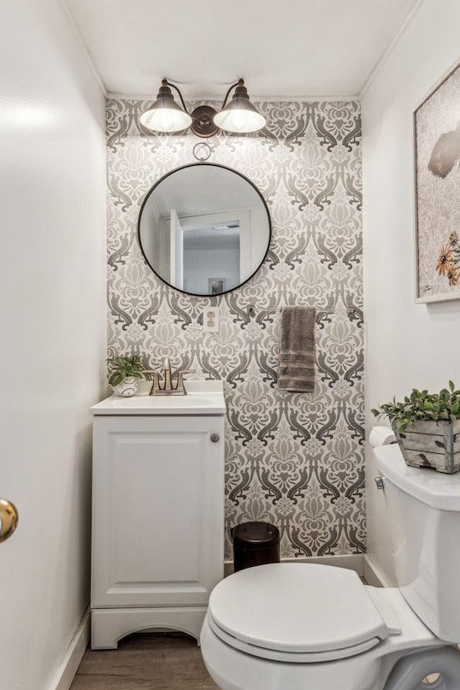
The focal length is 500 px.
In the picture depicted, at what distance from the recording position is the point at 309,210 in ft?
7.73

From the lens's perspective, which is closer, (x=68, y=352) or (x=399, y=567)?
(x=399, y=567)

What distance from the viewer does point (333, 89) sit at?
228cm

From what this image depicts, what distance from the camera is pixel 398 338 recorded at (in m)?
1.91

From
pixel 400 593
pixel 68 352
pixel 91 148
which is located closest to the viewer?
pixel 400 593

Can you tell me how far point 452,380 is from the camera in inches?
57.8

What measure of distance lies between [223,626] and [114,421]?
0.89m

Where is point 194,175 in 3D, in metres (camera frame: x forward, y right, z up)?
(2.34, -0.17, 0.80)

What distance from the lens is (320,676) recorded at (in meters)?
1.11

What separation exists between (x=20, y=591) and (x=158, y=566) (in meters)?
0.70

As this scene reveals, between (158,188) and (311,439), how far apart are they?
1.38m

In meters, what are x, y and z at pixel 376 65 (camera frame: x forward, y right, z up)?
(2.08, 0.62, 1.17)

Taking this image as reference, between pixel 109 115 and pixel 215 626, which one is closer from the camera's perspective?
pixel 215 626

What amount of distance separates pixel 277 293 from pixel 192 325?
43 centimetres

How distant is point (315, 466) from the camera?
2.35 metres

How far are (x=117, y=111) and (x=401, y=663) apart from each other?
2.38 meters

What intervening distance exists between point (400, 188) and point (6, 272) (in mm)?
1408

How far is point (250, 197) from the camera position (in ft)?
7.68

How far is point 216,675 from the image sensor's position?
1.18 m

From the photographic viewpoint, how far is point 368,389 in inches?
90.0

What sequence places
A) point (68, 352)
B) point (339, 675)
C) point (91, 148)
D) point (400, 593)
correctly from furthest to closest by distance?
point (91, 148), point (68, 352), point (400, 593), point (339, 675)

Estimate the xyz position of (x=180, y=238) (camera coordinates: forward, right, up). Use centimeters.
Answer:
(233, -23, 50)
